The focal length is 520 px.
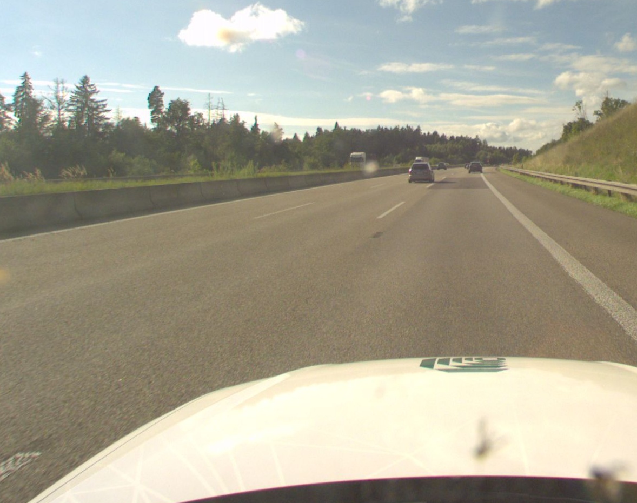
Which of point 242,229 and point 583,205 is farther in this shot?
point 583,205

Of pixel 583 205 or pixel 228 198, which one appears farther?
pixel 228 198

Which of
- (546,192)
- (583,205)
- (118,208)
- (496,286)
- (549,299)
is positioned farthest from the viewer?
(546,192)

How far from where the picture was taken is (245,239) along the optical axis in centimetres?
1169

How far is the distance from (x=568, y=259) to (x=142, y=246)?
7.88 metres

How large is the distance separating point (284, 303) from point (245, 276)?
1702 millimetres

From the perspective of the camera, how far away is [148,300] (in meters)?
6.85

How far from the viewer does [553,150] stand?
47850 millimetres

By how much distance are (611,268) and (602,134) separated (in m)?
40.1

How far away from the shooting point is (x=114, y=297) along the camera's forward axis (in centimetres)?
709

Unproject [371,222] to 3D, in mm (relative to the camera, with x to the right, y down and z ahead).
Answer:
(1407, -736, 13840)

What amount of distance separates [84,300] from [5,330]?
1069 mm

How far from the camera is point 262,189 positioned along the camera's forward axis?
29.4m

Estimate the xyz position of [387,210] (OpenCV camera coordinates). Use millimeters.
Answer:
(2264, -1278, 17003)

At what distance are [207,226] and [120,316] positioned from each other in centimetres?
827

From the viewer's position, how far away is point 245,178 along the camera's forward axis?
28212 millimetres

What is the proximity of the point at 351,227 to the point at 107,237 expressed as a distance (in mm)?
5111

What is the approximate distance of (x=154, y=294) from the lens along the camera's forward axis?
7.17 m

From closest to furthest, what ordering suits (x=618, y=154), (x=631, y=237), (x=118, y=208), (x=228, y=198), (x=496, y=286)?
1. (x=496, y=286)
2. (x=631, y=237)
3. (x=118, y=208)
4. (x=228, y=198)
5. (x=618, y=154)

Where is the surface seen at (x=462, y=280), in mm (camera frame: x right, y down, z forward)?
(1836, 392, 6656)

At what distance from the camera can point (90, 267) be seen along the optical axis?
9150 millimetres

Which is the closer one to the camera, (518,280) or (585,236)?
(518,280)

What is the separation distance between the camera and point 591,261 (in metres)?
7.28
